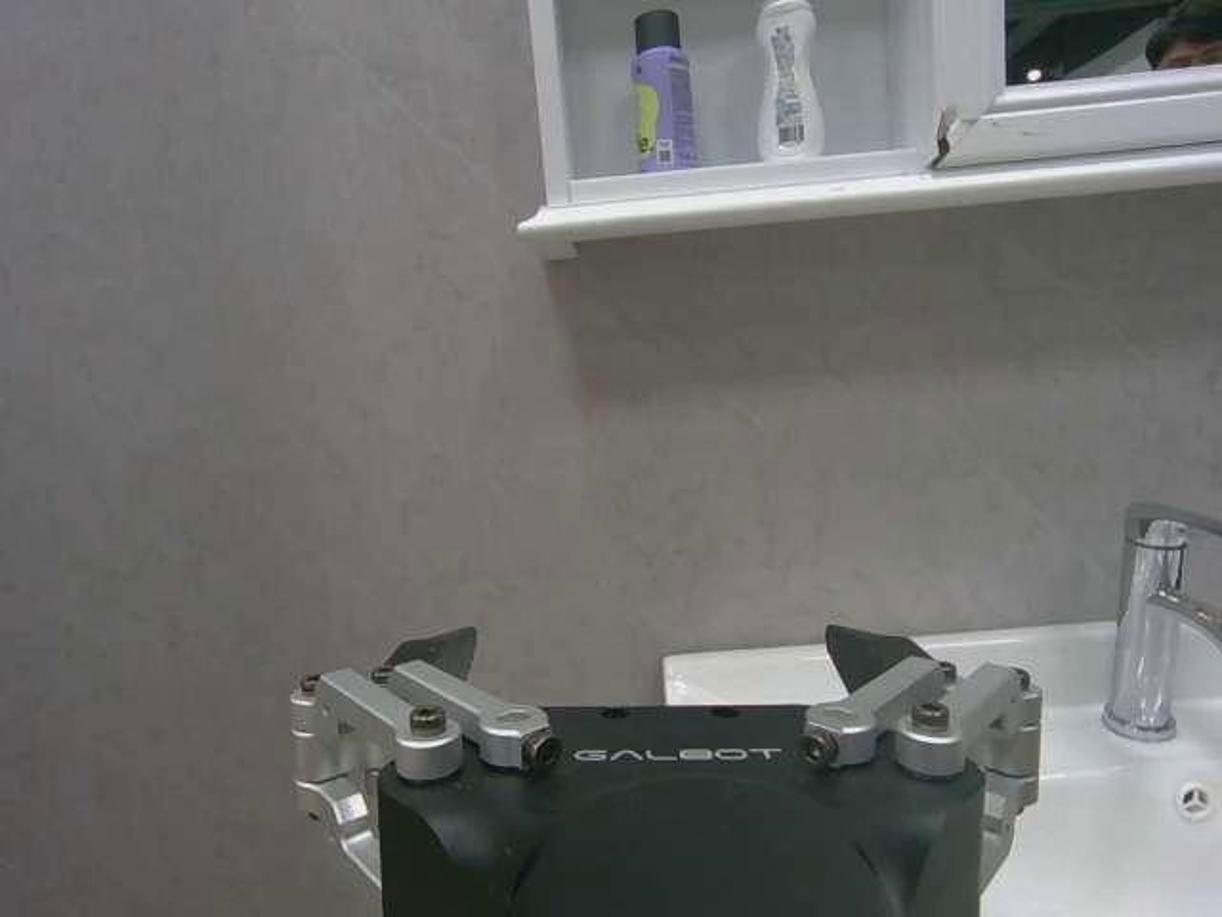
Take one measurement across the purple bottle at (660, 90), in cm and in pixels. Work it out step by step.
Physical span ≈ 3.9 cm
Opposite edges: (639, 92), (690, 88)
Apparent span = √((690 − 639)² + (92 − 88)²) = 51 px
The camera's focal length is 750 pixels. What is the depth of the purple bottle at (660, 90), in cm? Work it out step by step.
Depth = focal length × physical span ÷ apparent span = 750 × 3.9 ÷ 51 = 57.4 cm
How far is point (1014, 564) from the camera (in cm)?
67.4
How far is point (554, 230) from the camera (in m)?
0.524
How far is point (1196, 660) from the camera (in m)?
0.657
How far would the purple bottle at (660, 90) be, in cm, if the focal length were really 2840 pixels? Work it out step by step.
Depth = focal length × physical span ÷ apparent span = 2840 × 3.9 ÷ 51 = 217.2 cm
